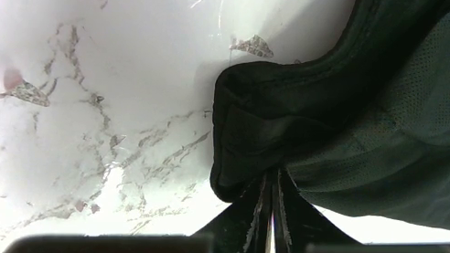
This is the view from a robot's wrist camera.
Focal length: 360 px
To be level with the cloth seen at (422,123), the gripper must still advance two centimetres.
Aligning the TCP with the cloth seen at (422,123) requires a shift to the right.
